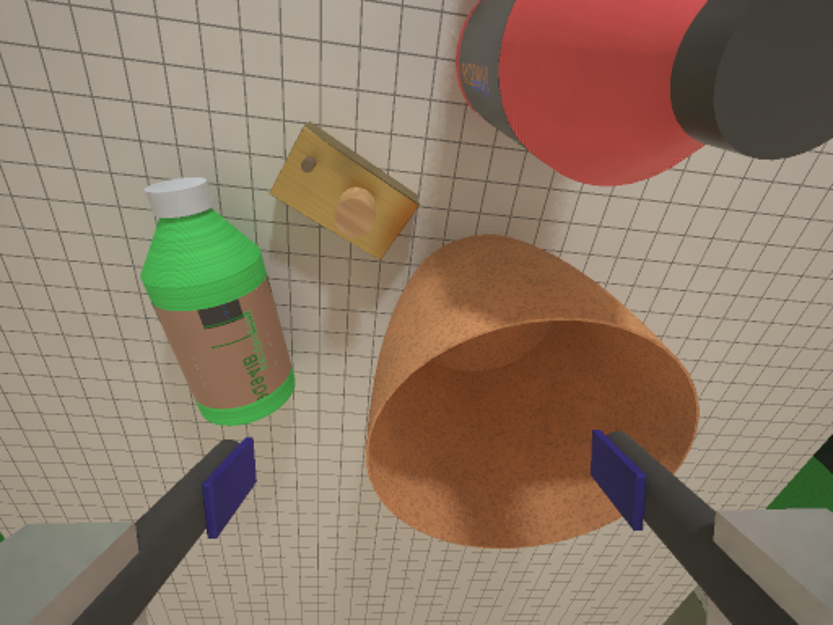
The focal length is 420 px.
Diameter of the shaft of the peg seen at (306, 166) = 0.6 cm
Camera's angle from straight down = 31 deg
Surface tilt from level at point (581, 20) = 60 deg
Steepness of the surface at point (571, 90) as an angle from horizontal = 60 deg
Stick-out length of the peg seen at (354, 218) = 2.2 cm
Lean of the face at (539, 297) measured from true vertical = 2 deg
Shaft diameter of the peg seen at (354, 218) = 2.1 cm
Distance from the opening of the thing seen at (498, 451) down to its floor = 13.0 cm
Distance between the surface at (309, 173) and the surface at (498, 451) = 21.1 cm
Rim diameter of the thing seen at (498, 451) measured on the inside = 14.8 cm
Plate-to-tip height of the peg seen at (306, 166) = 1.0 cm
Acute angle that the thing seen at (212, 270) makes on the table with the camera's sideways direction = 87 deg
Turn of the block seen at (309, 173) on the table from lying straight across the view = 35 deg
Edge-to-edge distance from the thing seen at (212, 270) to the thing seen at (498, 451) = 6.9 cm
